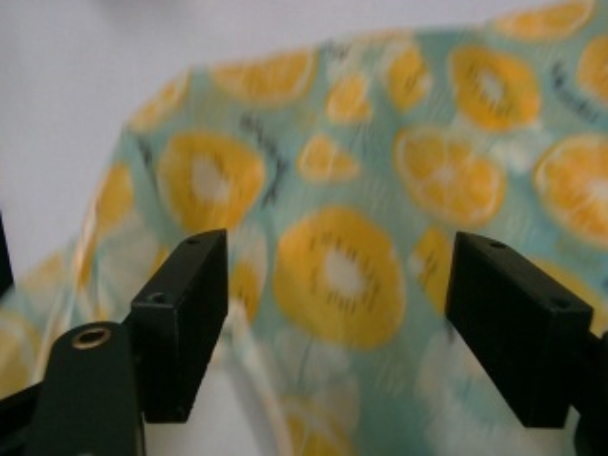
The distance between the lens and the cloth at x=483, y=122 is 17.6 centimeters.
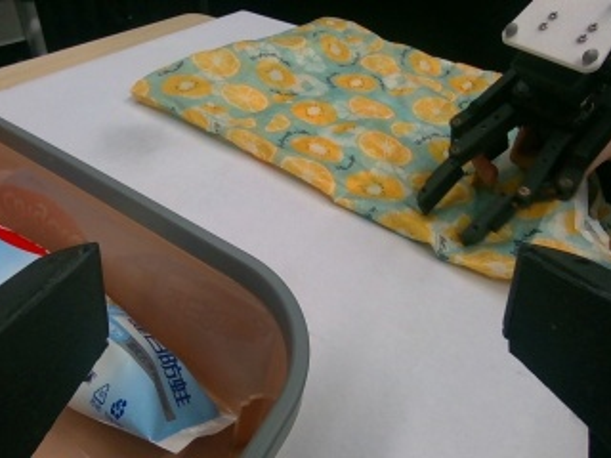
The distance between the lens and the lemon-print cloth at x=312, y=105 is 41.9 centimeters.
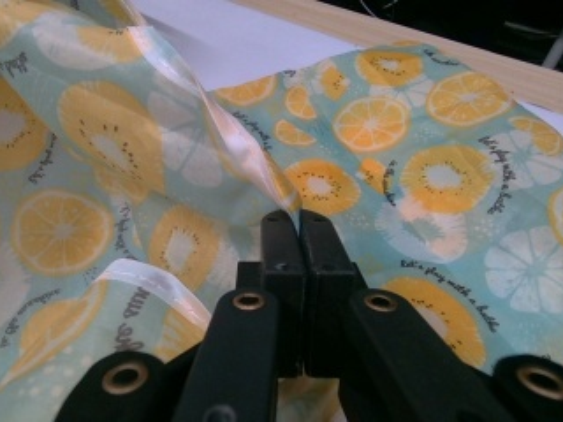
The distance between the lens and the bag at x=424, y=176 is 21.8 centimeters.
